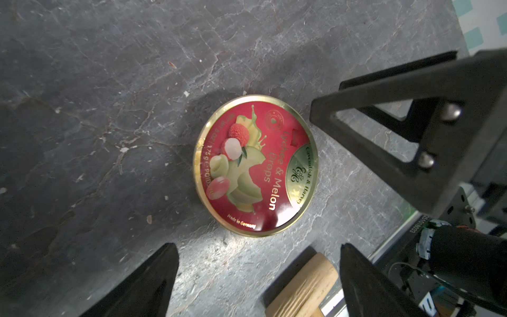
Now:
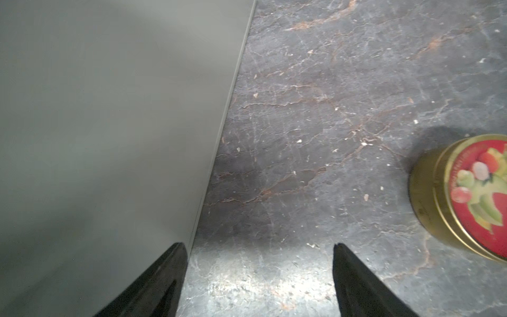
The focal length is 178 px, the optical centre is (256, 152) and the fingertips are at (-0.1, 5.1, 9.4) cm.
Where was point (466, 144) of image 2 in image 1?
[214, 120]
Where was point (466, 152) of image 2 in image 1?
[214, 131]
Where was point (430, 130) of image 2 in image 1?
[206, 99]
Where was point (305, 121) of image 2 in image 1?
[2, 152]
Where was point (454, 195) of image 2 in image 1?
[210, 192]
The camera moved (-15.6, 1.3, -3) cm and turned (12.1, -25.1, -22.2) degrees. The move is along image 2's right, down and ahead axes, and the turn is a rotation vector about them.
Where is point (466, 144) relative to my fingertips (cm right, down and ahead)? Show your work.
Same point in image 1: (214, 120)
Lens distortion: small
With the camera's turn undone = (214, 120) rotated by (-12.1, 25.1, 22.2) degrees = (299, 159)
Parallax in x = 299 - 466 = -167 px
Pixels from centre = 299 - 256 = 43 px
Depth = (focal length * move right - pixels from centre * move ahead) / parallax = (178 * (-15.6) - 43 * (-3)) / (-167) = (-2776.8 - (-129)) / (-167) = -2647.8 / (-167) = 15.9 cm
Right of the camera = (x - centre x) * depth / focal length = (466 - 256) * 15.9 / 178 = 18.8 cm
Down from the camera = (y - centre y) * depth / focal length = (144 - 152) * 15.9 / 178 = -0.7 cm
From the fingertips = (right, down, depth) - fingertips = (18.8, -0.7, 15.9) - (-0.1, 5.1, 9.4) = (18.9, -5.8, 6.5) cm
Between the fingers? no
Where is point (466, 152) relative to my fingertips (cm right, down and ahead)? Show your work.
Same point in image 1: (214, 131)
Lens distortion: small
With the camera's turn undone = (214, 131) rotated by (-12.1, 25.1, 22.2) degrees = (295, 169)
Parallax in x = 295 - 466 = -171 px
Pixels from centre = 295 - 256 = 39 px
Depth = (focal length * move right - pixels from centre * move ahead) / parallax = (178 * (-15.6) - 39 * (-3)) / (-171) = (-2776.8 - (-117)) / (-171) = -2659.8 / (-171) = 15.6 cm
Right of the camera = (x - centre x) * depth / focal length = (466 - 256) * 15.6 / 178 = 18.4 cm
Down from the camera = (y - centre y) * depth / focal length = (152 - 152) * 15.6 / 178 = 0.0 cm
From the fingertips = (right, down, depth) - fingertips = (18.4, 0.0, 15.6) - (-0.1, 5.1, 9.4) = (18.5, -5.1, 6.2) cm
Between the fingers? no
